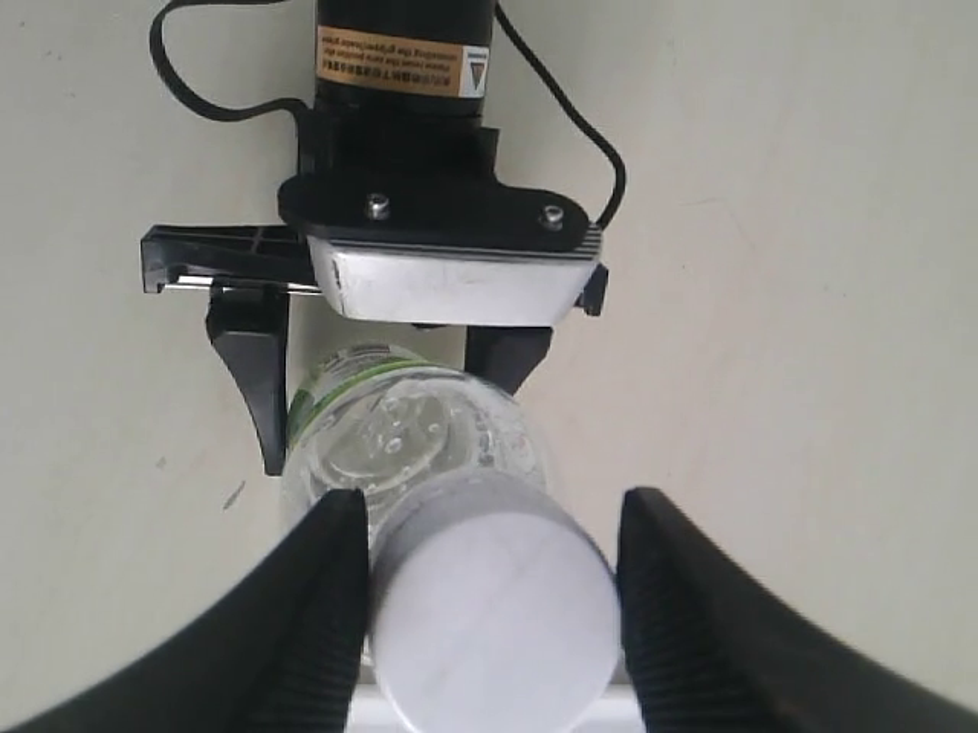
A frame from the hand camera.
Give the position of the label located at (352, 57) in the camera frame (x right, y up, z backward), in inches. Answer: (-1.6, 3.4, -9.2)
